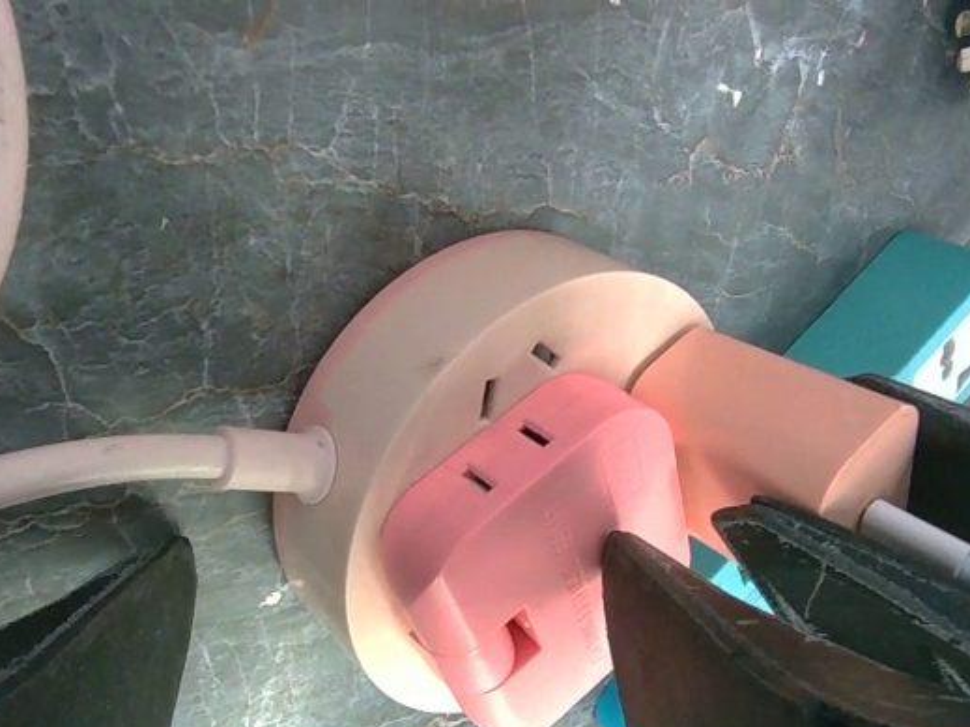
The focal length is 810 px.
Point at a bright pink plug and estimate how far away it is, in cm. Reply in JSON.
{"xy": [557, 477], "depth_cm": 13.3}
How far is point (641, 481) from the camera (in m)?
0.143
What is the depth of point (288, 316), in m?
0.143
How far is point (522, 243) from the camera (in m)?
0.152
